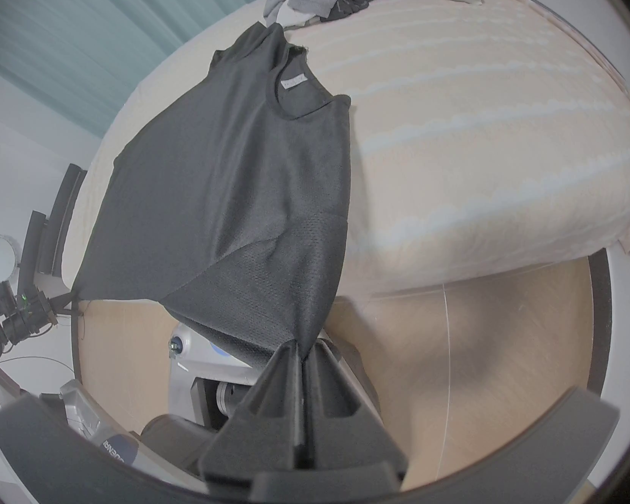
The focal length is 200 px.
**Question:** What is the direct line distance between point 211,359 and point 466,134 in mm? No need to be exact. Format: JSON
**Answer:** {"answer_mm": 510}

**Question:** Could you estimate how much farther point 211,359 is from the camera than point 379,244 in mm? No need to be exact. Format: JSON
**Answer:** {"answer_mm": 194}

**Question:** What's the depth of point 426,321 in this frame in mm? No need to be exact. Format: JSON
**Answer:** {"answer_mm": 472}

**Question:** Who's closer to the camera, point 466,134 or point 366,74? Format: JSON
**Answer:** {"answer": "point 466,134"}

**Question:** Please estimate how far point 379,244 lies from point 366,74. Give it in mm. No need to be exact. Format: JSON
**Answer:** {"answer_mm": 198}

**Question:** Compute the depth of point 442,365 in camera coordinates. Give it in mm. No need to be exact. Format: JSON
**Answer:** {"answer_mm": 434}

